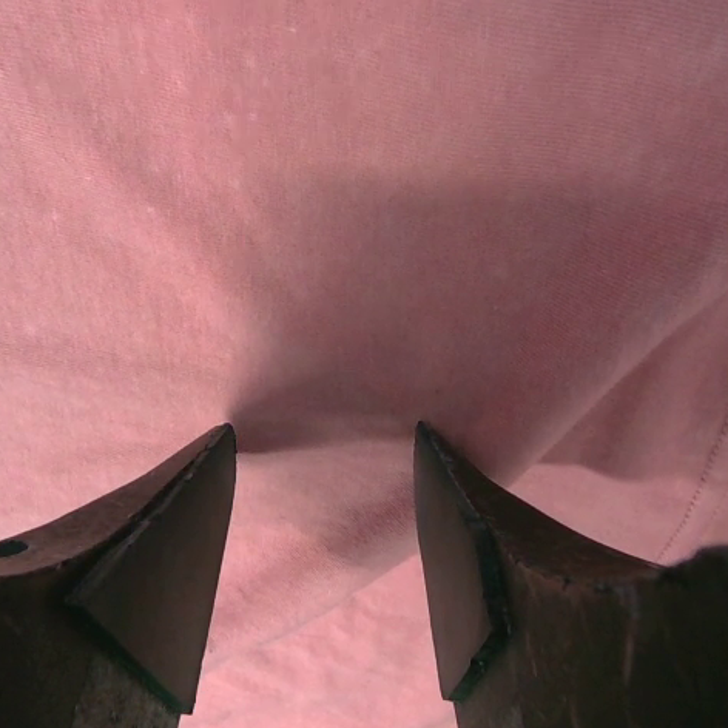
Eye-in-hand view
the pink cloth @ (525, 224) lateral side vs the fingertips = right
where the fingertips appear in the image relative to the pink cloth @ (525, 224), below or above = below
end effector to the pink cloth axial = 1.5 cm
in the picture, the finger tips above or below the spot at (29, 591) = above
